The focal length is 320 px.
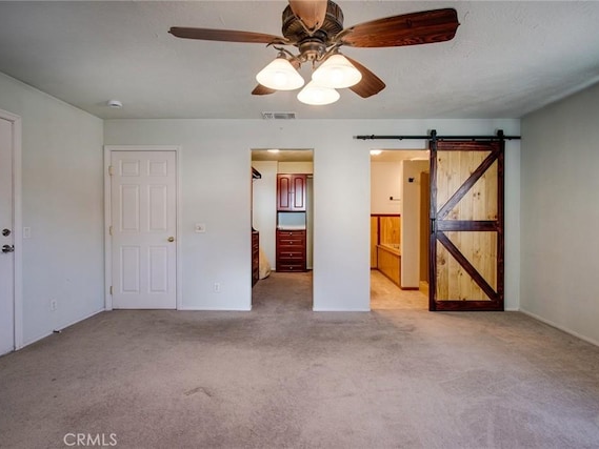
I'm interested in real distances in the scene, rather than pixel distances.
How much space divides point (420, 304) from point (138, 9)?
435cm

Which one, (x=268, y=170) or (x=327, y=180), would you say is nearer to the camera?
(x=327, y=180)

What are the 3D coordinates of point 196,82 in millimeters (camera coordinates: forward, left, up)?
(2982, 958, 1327)

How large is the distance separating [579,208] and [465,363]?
6.55 feet

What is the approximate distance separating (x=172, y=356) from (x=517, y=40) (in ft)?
12.0

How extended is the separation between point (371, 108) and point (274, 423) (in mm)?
3216

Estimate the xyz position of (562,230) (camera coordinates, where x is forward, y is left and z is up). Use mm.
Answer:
(3301, -2829, -67)

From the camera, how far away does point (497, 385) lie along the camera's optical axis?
7.36ft

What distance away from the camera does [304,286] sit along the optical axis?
553 centimetres

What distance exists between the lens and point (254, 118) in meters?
4.06

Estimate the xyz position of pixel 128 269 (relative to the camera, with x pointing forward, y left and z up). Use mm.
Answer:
(4224, 2232, -594)

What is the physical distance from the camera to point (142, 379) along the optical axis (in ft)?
7.91

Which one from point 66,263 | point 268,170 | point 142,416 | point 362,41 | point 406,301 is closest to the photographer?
point 362,41

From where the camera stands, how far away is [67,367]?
261cm

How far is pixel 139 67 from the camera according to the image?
8.87 feet

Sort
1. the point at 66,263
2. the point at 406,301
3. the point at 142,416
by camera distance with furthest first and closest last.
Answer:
the point at 406,301
the point at 66,263
the point at 142,416

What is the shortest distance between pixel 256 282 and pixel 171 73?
389 centimetres

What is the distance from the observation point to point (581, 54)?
234cm

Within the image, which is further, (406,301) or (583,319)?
(406,301)

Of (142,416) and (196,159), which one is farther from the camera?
(196,159)

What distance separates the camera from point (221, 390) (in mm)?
2246

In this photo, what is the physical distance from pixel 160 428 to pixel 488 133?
457 centimetres

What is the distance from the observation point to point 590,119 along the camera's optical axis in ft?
9.69
